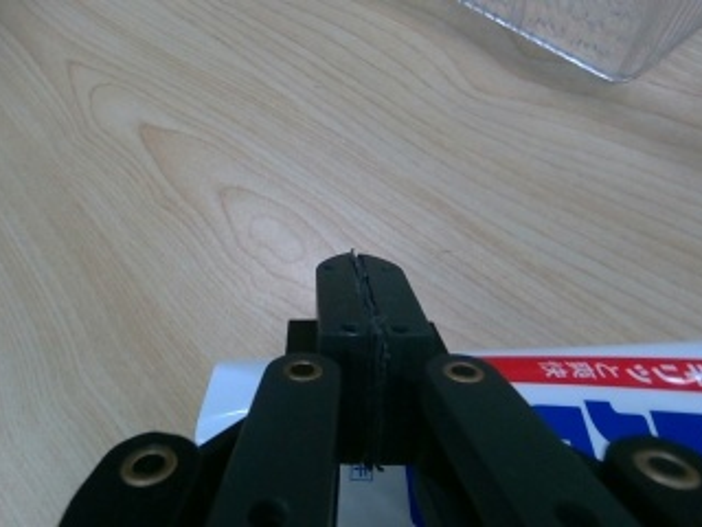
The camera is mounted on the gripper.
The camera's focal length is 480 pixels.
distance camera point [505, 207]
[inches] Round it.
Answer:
6 inches
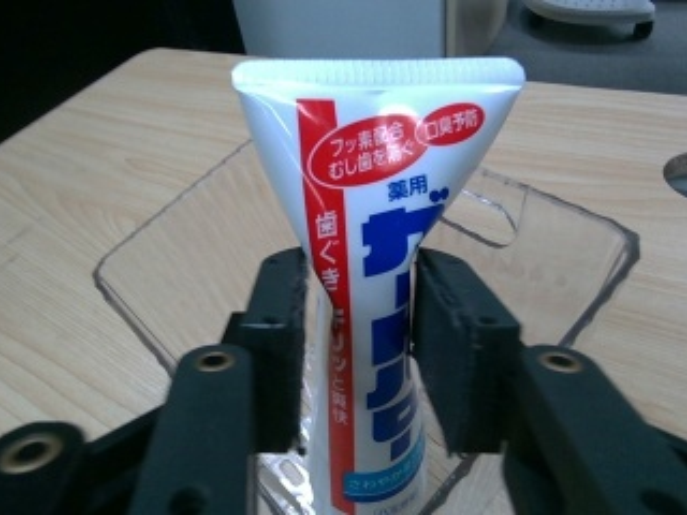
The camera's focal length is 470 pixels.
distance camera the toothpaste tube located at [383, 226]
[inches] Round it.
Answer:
3 inches
